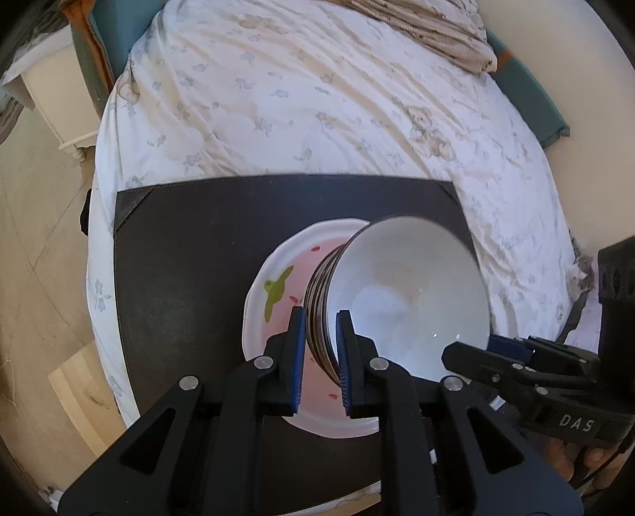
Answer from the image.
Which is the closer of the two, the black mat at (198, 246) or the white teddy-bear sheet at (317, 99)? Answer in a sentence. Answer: The black mat is the nearer one.
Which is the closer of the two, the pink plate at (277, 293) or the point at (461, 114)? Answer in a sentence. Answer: The pink plate at (277, 293) is the nearer one.
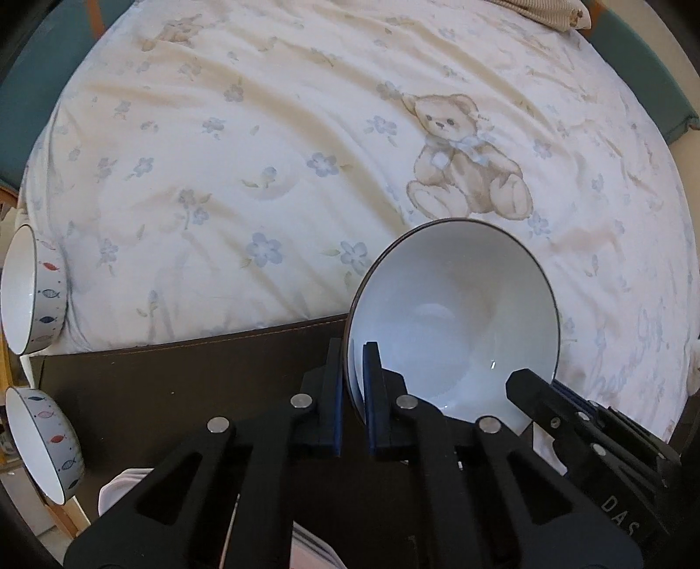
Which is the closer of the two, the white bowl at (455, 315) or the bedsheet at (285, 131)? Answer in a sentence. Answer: The white bowl is the nearer one.
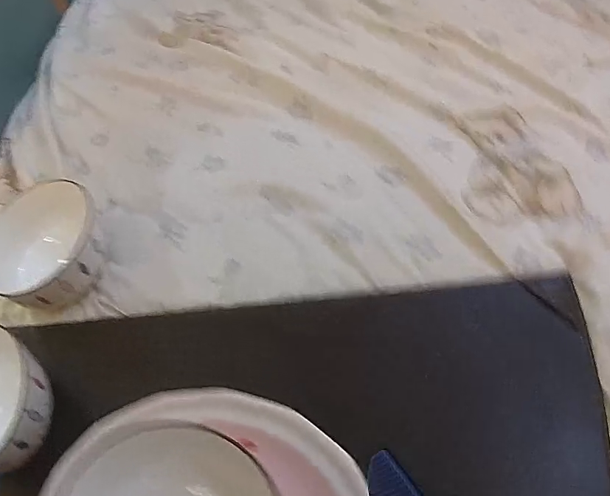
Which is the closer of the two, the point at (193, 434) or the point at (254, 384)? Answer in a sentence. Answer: The point at (193, 434) is the nearer one.
